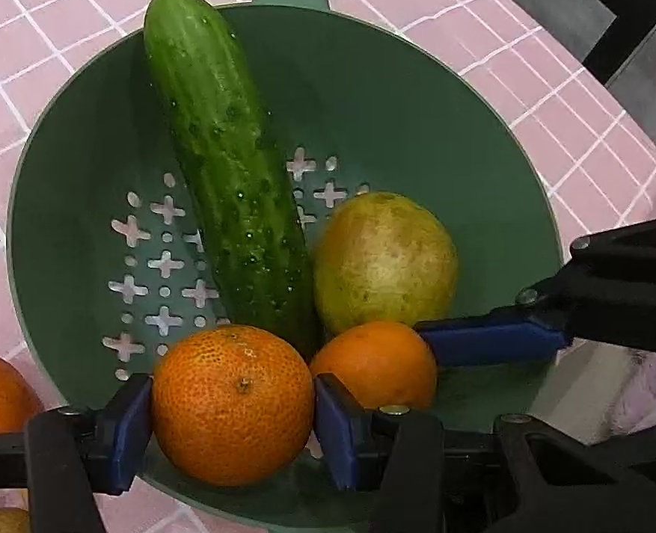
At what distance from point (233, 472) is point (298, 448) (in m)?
0.02

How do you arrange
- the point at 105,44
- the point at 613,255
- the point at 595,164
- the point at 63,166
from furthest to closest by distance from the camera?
the point at 595,164
the point at 105,44
the point at 63,166
the point at 613,255

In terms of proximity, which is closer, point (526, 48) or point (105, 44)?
point (105, 44)

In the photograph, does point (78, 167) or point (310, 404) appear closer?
point (310, 404)

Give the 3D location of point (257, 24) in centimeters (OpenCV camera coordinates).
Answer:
(-2.7, -9.9, 21.3)

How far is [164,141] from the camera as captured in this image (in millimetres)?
232

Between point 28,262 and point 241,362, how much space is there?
0.07 metres

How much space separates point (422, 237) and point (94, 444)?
14.2cm

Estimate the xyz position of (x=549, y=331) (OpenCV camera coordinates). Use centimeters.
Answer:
(6.7, 1.9, 15.8)

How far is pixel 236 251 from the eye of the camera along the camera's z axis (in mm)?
195

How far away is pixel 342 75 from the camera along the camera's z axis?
0.24m

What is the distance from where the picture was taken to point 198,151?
0.603 ft

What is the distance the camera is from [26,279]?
14.8 cm

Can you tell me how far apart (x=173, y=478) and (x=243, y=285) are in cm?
7.9

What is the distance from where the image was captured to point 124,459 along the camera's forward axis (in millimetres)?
103

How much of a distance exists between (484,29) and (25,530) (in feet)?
1.32

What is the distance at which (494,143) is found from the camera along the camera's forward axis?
0.717ft

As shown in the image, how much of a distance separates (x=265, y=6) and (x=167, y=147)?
0.08m

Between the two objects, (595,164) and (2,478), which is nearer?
(2,478)

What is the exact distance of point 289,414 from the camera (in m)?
0.14

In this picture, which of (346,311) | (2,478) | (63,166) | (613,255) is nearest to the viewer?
(2,478)

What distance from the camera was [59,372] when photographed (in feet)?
0.46

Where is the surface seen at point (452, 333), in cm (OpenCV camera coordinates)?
(4.1, 2.2, 18.0)
